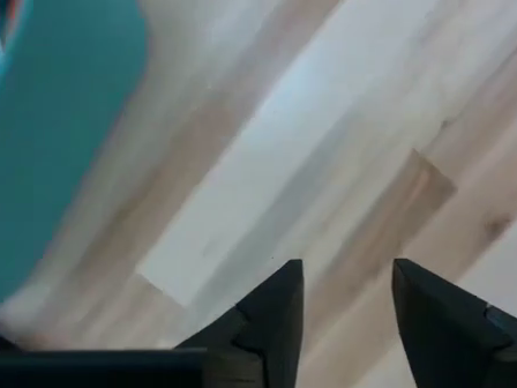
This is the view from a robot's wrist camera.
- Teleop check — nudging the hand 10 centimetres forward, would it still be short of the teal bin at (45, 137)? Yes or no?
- No
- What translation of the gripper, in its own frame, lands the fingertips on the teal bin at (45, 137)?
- Left: 12.9 centimetres, then up: 3.1 centimetres, then forward: 6.7 centimetres
